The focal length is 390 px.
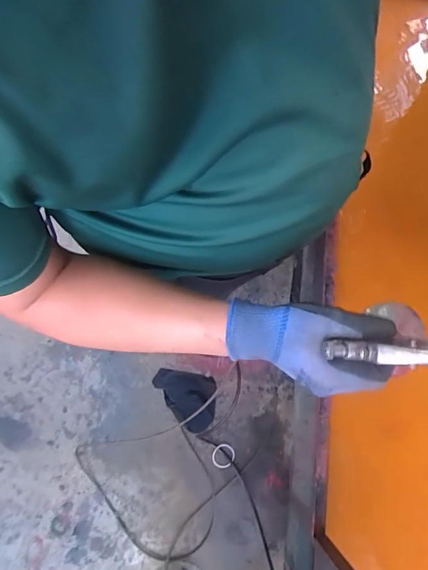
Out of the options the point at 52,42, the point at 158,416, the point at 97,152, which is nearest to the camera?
the point at 52,42

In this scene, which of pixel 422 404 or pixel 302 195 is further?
pixel 422 404

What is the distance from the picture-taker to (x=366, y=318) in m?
0.35

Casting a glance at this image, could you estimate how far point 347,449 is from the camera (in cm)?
107.7

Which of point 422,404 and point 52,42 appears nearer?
point 52,42

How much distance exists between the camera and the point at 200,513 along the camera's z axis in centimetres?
137.7

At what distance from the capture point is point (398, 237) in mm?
1195

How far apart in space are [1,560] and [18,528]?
113 mm

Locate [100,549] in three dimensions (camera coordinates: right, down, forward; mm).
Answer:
(-400, 937, 1356)

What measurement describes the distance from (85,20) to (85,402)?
1.50 metres

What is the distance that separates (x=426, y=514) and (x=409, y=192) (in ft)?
3.05

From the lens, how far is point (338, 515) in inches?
39.07

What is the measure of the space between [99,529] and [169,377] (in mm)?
584

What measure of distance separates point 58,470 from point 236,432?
2.268 ft

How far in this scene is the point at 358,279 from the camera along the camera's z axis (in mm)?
1166

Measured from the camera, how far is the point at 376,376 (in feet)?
1.12

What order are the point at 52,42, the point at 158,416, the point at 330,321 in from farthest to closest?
1. the point at 158,416
2. the point at 330,321
3. the point at 52,42

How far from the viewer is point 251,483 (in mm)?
1385

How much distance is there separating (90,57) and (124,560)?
1.58m

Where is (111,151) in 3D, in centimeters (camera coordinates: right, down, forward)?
(-6.5, -8.4, 24.7)

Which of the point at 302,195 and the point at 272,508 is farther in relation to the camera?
the point at 272,508

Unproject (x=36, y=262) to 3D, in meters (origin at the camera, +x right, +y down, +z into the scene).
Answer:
(-0.152, -0.020, 0.336)

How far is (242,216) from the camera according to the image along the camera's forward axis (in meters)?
0.38
